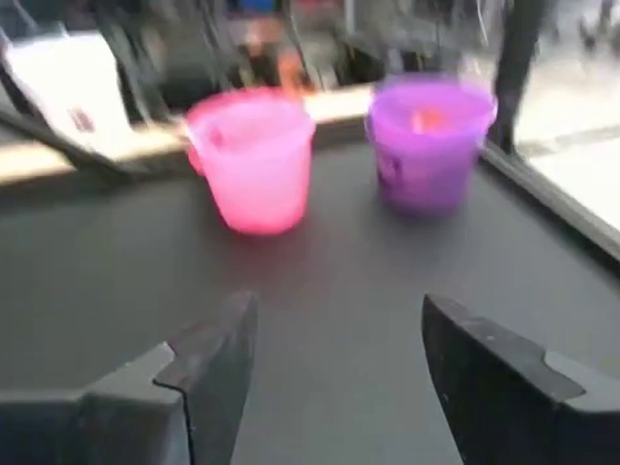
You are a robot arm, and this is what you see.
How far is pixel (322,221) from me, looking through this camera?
It's about 49.2 centimetres away.

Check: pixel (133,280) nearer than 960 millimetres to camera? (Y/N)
Y

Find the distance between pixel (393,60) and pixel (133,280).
Straight line: 209.6 centimetres.

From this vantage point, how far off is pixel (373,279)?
42.0 centimetres or so.

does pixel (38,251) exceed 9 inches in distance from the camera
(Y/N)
Y

